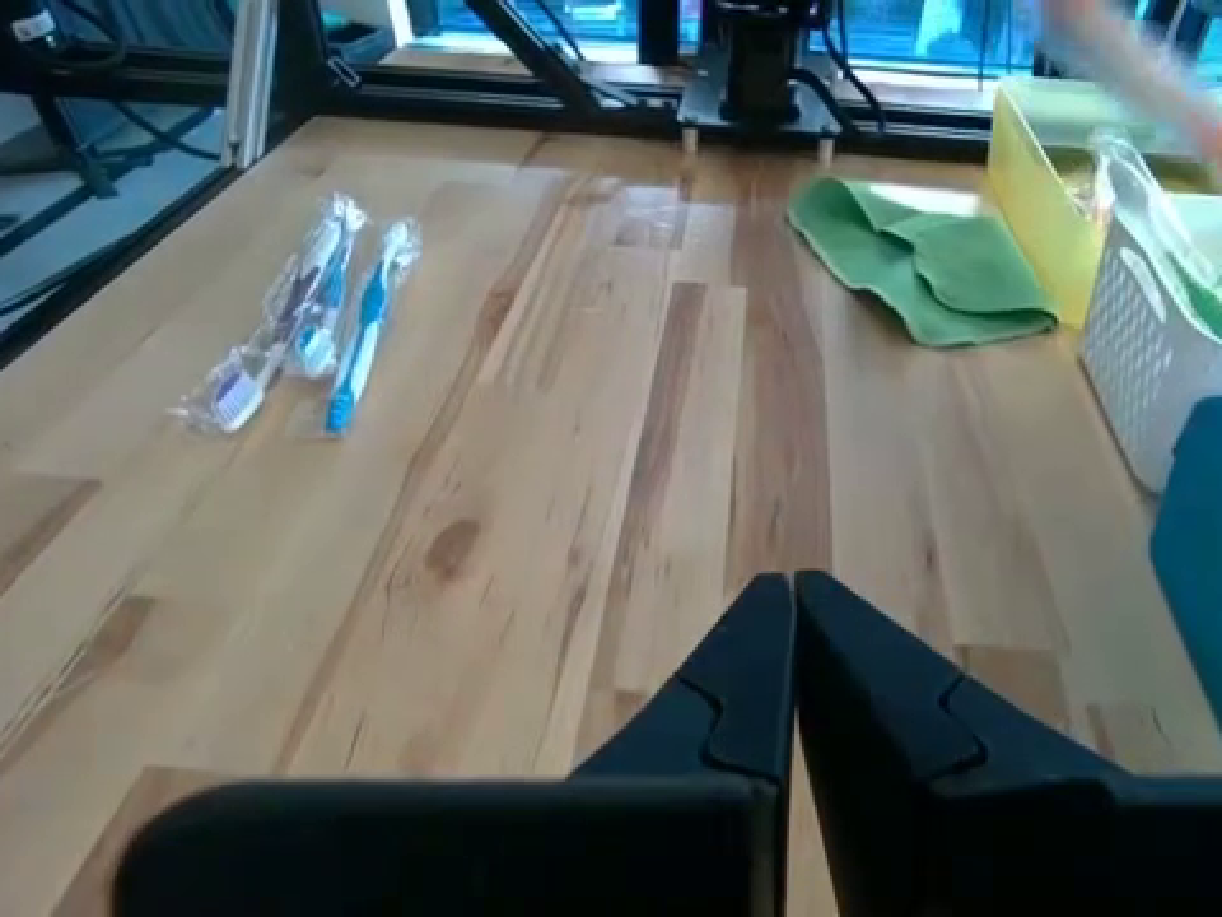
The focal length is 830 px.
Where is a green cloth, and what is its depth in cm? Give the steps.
Pixel: (943, 266)
Endpoints: (809, 243), (1048, 304)
Apparent size = √((1048 - 809)² + (304 - 243)²) = 247 px
True size ≈ 15.2 cm
Distance = focal length × true size / apparent size = 830 × 15.2 / 247 = 51.1 cm
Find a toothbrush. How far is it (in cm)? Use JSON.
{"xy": [398, 250], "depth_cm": 48.2}
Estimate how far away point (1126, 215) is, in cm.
39.9
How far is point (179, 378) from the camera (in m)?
0.401
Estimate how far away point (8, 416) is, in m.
0.372
